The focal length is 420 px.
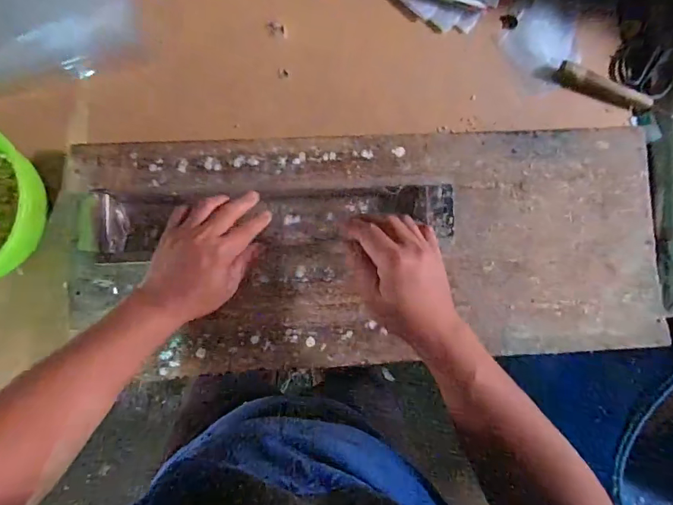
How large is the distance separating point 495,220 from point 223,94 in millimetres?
417

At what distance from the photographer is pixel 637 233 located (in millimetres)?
565

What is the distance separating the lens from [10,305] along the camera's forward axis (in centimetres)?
58.5

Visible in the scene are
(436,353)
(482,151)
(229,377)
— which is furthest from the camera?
(482,151)

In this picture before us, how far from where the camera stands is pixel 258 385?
1.686ft

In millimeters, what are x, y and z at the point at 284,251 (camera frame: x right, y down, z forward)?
(-66, -2, 534)

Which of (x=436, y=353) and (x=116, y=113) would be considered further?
(x=116, y=113)

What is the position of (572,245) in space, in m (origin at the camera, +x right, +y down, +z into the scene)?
(0.319, -0.010, 0.563)

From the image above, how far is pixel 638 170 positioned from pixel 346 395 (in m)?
0.506

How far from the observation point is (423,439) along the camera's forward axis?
496 mm

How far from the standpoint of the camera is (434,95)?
24.18 inches

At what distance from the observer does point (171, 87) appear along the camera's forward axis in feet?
1.926

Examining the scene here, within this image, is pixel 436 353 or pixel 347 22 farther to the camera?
pixel 347 22

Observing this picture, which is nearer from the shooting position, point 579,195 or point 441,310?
point 441,310

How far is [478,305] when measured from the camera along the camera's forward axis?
0.544 m

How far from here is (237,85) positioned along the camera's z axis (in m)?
0.596

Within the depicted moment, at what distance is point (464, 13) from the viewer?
614 mm

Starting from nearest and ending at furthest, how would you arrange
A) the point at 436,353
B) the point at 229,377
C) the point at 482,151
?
the point at 436,353, the point at 229,377, the point at 482,151

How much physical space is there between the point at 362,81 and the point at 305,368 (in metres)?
0.408

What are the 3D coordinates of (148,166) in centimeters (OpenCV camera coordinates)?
(-24.0, -11.0, 53.3)

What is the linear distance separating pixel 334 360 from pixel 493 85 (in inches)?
18.12

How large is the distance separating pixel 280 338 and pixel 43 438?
255 millimetres

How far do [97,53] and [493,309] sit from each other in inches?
25.09
